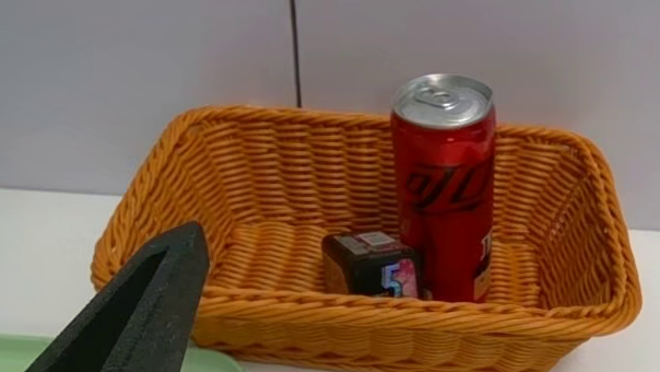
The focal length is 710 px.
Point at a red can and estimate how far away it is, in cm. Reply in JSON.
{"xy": [445, 112], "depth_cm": 36.7}
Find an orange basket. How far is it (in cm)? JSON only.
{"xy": [260, 172], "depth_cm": 51.2}
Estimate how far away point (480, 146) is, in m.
0.371
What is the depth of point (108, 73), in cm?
49.0
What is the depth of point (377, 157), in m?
0.503
